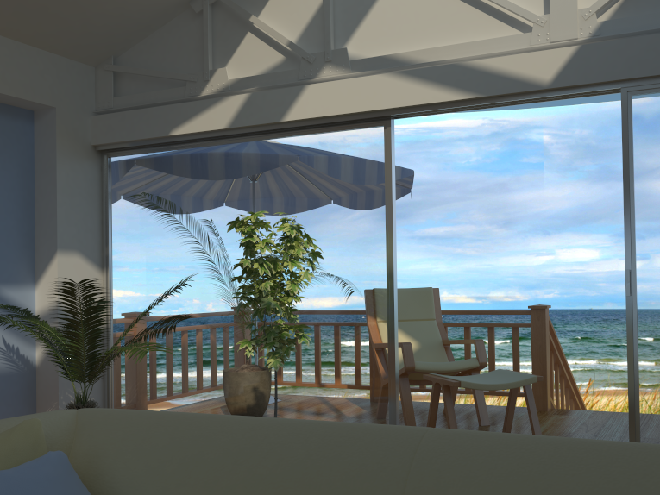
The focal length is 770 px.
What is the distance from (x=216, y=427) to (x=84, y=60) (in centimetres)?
395

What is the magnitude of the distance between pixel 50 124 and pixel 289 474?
3.97 m

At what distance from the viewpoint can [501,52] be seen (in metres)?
4.06

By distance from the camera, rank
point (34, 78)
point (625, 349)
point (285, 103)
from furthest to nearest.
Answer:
point (625, 349) → point (34, 78) → point (285, 103)

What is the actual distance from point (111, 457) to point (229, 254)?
9.59 ft

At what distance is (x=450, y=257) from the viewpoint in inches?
419

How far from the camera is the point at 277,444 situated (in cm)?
190

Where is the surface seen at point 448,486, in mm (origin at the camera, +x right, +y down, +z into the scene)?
(256, 520, 1638)

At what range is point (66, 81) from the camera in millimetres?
5185

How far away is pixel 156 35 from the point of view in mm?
5249

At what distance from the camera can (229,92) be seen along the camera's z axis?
16.0 feet

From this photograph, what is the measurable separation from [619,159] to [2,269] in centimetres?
793

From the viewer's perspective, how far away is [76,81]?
5.27 metres

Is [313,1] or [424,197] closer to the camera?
[313,1]

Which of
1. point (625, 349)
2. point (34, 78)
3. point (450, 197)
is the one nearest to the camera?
point (34, 78)

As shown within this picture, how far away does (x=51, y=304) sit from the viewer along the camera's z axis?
5.07 metres

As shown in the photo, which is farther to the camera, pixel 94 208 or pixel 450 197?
pixel 450 197

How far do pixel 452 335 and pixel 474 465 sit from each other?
9.06m

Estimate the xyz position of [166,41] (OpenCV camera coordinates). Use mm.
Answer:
(-1088, -1375, 5209)

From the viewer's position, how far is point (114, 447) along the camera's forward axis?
6.86ft

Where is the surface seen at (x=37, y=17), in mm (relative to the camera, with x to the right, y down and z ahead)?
(-1749, -1375, 4699)

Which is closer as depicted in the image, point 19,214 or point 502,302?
point 19,214

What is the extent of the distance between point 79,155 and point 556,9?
3.21 metres
